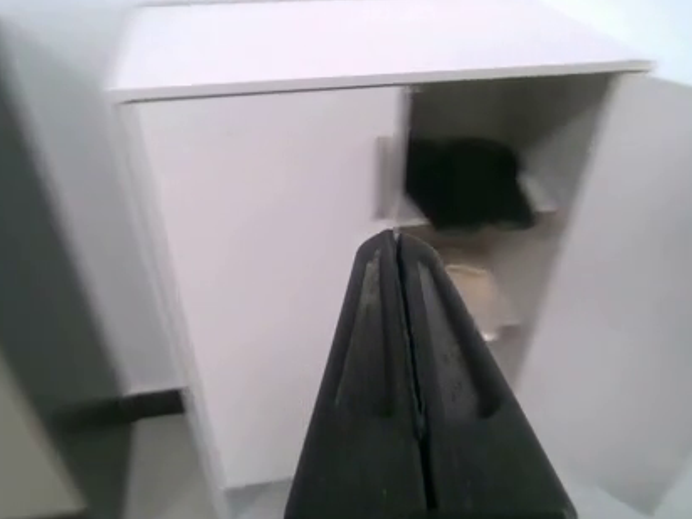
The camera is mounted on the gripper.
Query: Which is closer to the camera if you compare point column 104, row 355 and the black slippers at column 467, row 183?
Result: The black slippers at column 467, row 183
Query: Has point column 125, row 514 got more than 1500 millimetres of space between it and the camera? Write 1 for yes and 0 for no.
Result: 0
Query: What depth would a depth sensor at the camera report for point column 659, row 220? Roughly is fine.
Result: Roughly 559 millimetres
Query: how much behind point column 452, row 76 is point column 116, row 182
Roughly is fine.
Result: Roughly 288 millimetres
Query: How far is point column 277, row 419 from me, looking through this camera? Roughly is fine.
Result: Roughly 719 millimetres
